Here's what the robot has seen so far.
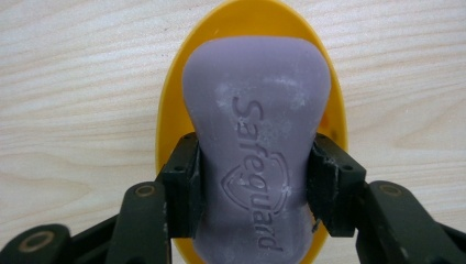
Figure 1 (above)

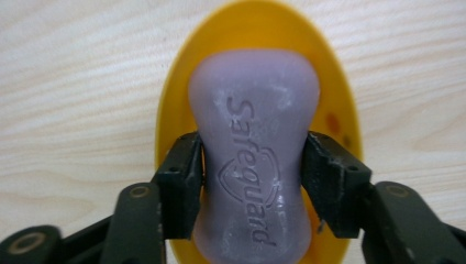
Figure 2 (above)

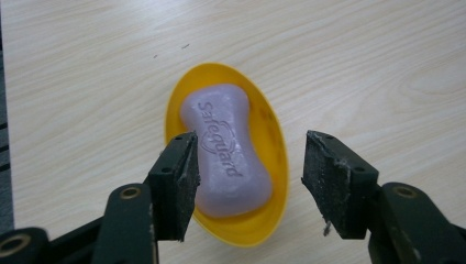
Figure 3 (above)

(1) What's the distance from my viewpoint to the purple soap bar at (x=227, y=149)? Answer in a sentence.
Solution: The distance from the camera to the purple soap bar at (x=227, y=149) is 153 mm.
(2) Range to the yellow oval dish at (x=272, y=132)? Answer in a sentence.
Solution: The yellow oval dish at (x=272, y=132) lies at roughly 166 mm from the camera.
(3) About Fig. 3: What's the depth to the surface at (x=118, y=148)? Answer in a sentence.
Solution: Along the camera's viewing axis, the surface at (x=118, y=148) is 215 mm out.
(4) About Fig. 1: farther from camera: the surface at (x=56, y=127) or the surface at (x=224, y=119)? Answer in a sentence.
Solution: Checking the surface at (x=56, y=127) against the surface at (x=224, y=119), the farther from the camera turns out to be the surface at (x=56, y=127).
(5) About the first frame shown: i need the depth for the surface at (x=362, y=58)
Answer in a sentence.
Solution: The surface at (x=362, y=58) appears at a camera distance of 145 mm.
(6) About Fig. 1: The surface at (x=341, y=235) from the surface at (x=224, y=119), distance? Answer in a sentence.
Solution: Measured point to point, the surface at (x=341, y=235) and the surface at (x=224, y=119) are 52 mm apart.
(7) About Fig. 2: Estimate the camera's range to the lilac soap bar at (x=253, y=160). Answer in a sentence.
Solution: By my estimate, the lilac soap bar at (x=253, y=160) is 78 mm from the camera.
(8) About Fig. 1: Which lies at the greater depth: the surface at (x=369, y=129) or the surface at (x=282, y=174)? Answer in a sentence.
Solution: Seen from the camera, of the surface at (x=369, y=129) and the surface at (x=282, y=174) the further one is the surface at (x=369, y=129).
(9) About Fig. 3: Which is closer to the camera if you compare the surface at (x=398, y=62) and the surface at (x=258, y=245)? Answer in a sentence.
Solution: Between the surface at (x=398, y=62) and the surface at (x=258, y=245), the lens is nearest to the surface at (x=258, y=245).
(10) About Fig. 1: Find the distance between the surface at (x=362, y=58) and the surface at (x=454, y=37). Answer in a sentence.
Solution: As the crow flies, the surface at (x=362, y=58) to the surface at (x=454, y=37) is 58 mm.
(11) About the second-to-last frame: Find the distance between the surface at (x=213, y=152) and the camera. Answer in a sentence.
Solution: The distance from the camera to the surface at (x=213, y=152) comes out to 81 mm.
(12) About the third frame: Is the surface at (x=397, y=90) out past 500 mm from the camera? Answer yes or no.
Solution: no
